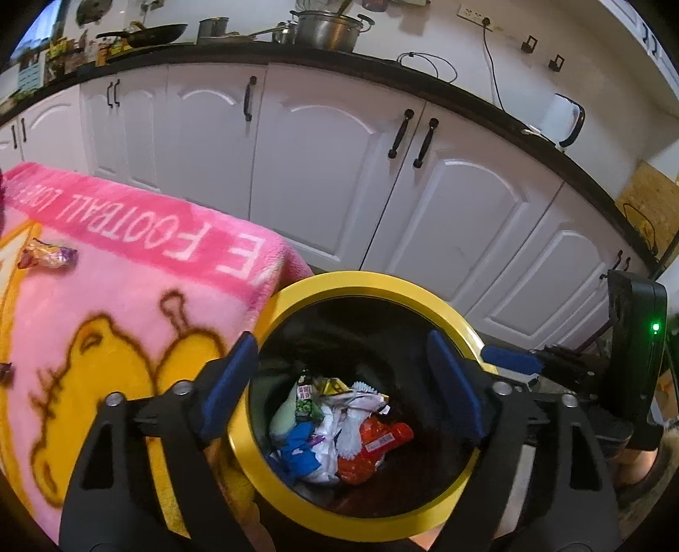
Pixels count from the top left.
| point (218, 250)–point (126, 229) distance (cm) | 11 |
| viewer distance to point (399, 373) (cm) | 36 |
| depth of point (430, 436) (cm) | 29 |
